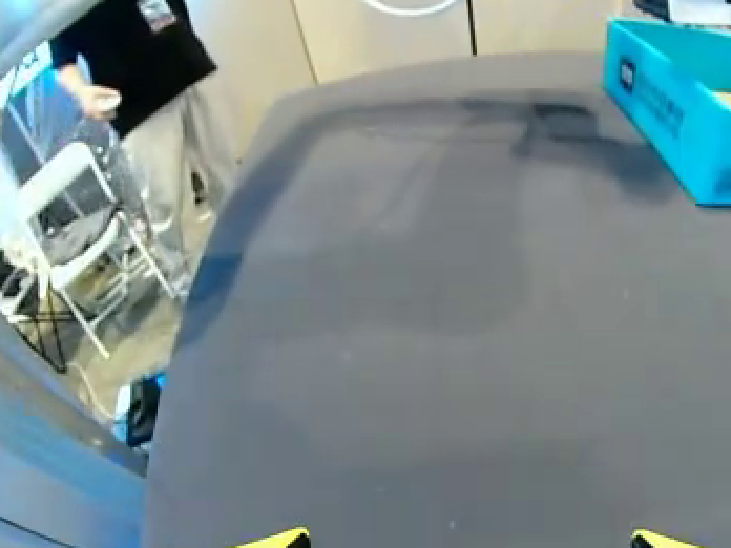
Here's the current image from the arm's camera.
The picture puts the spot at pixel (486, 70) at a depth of 0.804 meters.
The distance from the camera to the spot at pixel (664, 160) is 0.492 meters.
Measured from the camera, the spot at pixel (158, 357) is 1.657 meters away.
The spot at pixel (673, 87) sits 0.427 meters from the camera.
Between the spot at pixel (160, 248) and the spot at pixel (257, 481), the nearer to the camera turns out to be the spot at pixel (257, 481).
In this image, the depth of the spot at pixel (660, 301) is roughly 0.350 meters.
